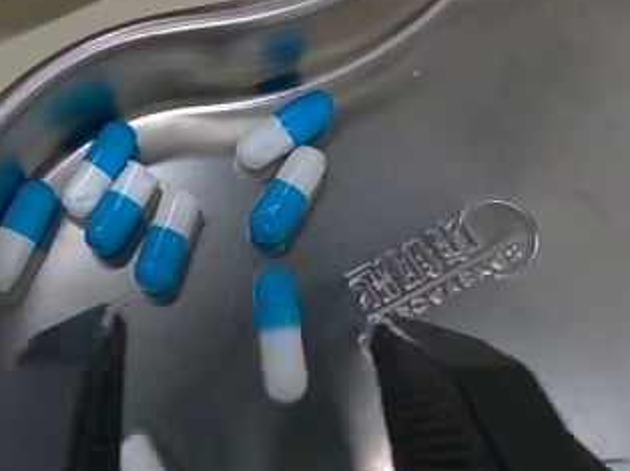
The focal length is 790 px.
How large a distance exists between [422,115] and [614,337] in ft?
0.18

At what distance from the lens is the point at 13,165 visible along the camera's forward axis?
0.13 meters

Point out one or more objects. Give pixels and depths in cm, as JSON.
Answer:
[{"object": "blue-white capsules", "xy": [283, 335], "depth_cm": 14.1}]

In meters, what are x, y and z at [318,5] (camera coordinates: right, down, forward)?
(0.000, -0.039, 0.137)

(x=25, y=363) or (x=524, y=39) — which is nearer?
(x=25, y=363)

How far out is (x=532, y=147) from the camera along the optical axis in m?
0.16

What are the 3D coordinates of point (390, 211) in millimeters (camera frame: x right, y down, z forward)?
(14, -4, 154)

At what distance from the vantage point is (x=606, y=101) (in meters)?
0.17

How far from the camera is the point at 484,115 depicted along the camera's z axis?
0.16 metres

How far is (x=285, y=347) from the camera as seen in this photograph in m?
0.14

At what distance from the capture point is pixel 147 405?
0.447 ft

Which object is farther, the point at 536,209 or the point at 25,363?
the point at 536,209

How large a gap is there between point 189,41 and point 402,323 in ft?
0.21

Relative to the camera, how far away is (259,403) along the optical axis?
0.459 ft

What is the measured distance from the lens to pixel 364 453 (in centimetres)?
14.0

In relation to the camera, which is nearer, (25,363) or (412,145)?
(25,363)

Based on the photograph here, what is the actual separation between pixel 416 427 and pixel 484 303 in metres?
0.07
